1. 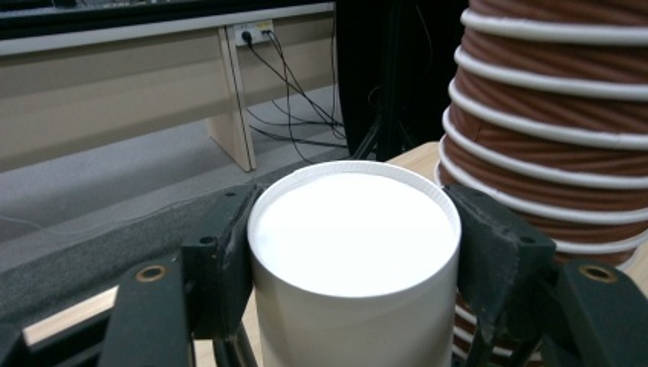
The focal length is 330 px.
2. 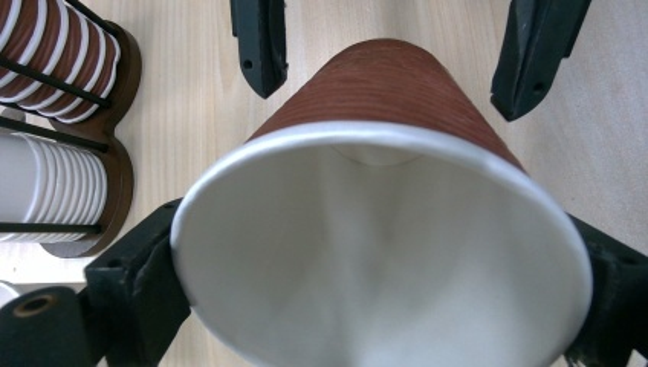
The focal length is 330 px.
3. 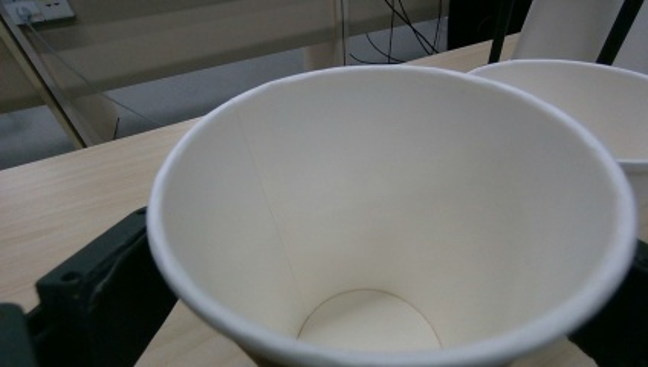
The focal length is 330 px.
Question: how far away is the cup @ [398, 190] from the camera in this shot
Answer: 123 millimeters

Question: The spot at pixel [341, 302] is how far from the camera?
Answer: 161 millimeters

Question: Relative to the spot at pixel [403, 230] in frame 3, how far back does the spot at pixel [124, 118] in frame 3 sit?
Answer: 1616 millimeters

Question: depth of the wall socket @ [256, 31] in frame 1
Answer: 1339 millimeters

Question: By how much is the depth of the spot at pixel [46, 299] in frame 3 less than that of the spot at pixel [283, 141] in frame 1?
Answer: 1856 millimeters

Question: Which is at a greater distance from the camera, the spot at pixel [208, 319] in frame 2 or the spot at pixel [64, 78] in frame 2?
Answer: The spot at pixel [64, 78] in frame 2

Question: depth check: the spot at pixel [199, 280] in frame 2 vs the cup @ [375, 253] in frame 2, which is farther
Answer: The cup @ [375, 253] in frame 2

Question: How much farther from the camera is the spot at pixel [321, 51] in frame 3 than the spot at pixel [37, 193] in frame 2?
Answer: 1482 millimeters

